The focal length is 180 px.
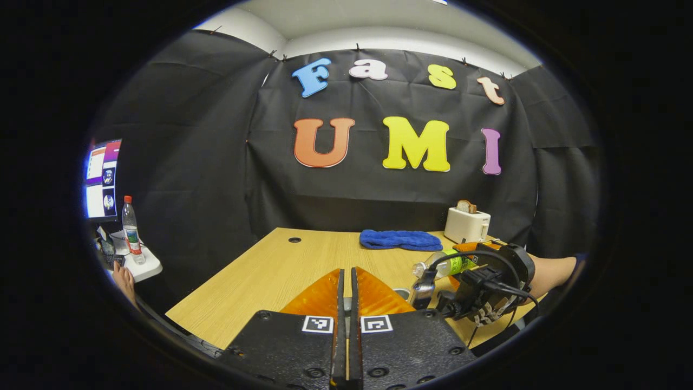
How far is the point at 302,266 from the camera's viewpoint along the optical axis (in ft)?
1.534

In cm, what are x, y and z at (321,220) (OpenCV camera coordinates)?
(-11.4, 12.0, 81.3)

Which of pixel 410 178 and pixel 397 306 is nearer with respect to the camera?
pixel 397 306

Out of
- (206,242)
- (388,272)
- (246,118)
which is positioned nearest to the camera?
(388,272)

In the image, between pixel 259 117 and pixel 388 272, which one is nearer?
pixel 388 272

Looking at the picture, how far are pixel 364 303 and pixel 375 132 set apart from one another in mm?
830

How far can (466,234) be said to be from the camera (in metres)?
0.555

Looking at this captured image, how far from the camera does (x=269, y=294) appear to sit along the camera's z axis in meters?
0.309

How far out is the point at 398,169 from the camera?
2.522 ft

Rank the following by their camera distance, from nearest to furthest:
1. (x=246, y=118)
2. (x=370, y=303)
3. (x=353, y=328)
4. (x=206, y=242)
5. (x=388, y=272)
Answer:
(x=353, y=328), (x=370, y=303), (x=388, y=272), (x=206, y=242), (x=246, y=118)

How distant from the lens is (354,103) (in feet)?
2.591

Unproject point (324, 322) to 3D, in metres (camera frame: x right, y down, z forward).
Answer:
(-0.010, 0.067, 0.062)

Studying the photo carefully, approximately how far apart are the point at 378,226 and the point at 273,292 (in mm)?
580

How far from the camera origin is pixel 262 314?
6.2cm

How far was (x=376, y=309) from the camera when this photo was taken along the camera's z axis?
0.079 m

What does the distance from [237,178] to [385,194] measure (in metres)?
0.739

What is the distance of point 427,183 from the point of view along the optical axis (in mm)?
750

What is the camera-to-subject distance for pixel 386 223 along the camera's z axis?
78.6 centimetres

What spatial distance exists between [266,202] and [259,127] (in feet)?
1.548

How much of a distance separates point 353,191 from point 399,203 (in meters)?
0.222

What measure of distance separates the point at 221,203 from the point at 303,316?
32.96 inches

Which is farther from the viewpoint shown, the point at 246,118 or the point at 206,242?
the point at 246,118

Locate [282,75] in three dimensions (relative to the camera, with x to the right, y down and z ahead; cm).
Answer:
(-41.8, -92.0, 80.8)
